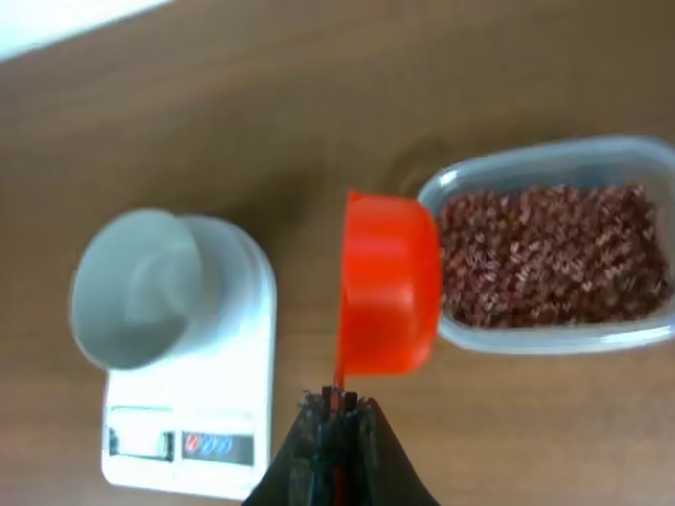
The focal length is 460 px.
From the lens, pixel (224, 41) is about 493 millimeters away.
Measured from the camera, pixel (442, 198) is 293 millimeters away.
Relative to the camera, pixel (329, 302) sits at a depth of 374 millimeters.
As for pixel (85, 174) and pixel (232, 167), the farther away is pixel (85, 174).
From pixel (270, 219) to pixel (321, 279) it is 77 millimeters.
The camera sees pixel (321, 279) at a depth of 381 millimeters.
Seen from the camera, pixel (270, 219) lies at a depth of 414 millimeters.
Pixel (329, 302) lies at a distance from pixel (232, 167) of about 171 millimeters.
